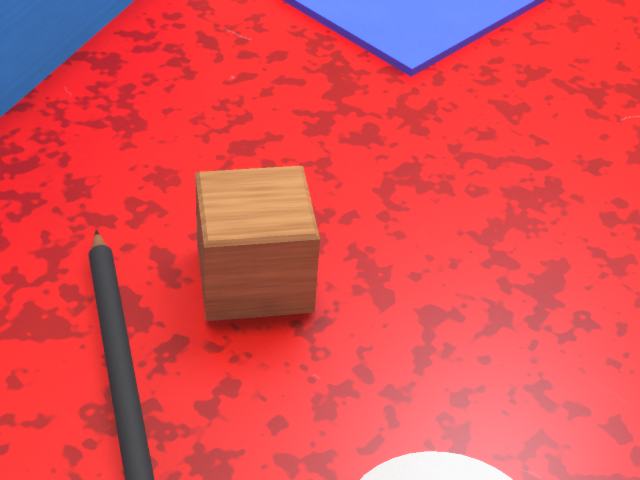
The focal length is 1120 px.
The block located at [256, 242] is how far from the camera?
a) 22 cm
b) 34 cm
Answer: b)
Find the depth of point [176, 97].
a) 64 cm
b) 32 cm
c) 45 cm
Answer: c)
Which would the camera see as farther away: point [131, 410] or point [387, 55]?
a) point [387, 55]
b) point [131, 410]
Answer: a)
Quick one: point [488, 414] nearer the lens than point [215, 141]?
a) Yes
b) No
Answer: a)
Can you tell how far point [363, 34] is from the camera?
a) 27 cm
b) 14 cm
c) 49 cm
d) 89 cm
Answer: c)
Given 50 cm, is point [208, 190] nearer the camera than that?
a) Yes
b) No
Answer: a)
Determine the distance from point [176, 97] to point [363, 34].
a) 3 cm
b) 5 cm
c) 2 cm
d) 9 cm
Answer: d)
